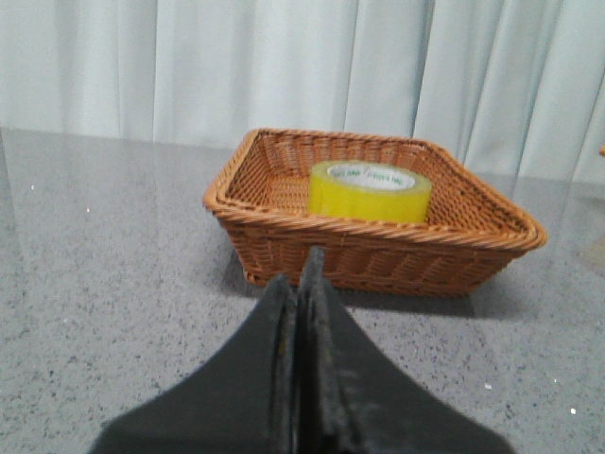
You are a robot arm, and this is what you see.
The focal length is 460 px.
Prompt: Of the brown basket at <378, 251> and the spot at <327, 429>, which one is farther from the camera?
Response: the brown basket at <378, 251>

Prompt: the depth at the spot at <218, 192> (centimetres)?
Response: around 33.2 cm

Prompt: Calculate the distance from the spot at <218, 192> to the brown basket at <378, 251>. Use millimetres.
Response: around 120 mm

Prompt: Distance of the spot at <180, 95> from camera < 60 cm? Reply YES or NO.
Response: NO

